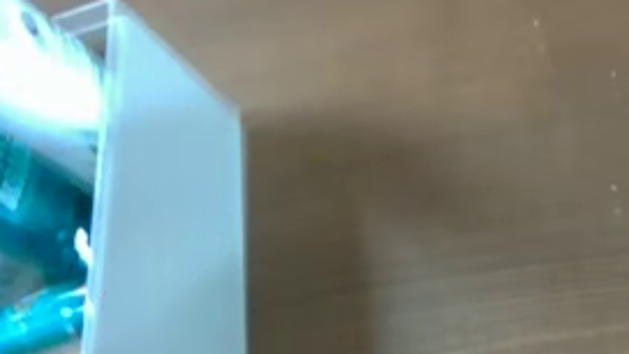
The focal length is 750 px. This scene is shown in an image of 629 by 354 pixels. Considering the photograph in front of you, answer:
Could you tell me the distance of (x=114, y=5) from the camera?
34.1 cm

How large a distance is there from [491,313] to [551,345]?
0.03 m

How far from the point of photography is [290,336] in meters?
0.35

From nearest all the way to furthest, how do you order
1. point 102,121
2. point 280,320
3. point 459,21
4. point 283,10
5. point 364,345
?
point 102,121, point 364,345, point 280,320, point 459,21, point 283,10

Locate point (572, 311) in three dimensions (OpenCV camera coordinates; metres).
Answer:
(0.106, 0.056, 0.297)

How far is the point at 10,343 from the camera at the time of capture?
1.319ft

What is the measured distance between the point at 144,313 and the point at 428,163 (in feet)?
0.46

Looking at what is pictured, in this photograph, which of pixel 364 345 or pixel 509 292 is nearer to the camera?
pixel 509 292

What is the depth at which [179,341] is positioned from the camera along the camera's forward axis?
316 millimetres

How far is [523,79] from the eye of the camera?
352mm

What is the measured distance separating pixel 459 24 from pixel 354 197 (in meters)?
0.11

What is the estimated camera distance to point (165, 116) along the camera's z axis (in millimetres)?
350

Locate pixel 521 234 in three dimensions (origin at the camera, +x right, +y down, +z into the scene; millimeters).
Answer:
(91, 26, 320)

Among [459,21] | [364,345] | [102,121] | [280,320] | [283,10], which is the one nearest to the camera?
[102,121]

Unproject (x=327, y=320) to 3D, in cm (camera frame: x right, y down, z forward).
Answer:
(0.7, 6.4, 34.7)

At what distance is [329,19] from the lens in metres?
0.42

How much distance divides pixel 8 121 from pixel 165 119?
0.207ft

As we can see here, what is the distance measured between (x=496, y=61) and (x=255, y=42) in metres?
0.15

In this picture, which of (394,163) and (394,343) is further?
(394,163)

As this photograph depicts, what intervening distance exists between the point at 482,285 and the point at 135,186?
147mm

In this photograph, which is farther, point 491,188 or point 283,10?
point 283,10

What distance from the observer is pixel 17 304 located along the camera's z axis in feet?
1.35

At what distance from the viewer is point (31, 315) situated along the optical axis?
0.40 metres
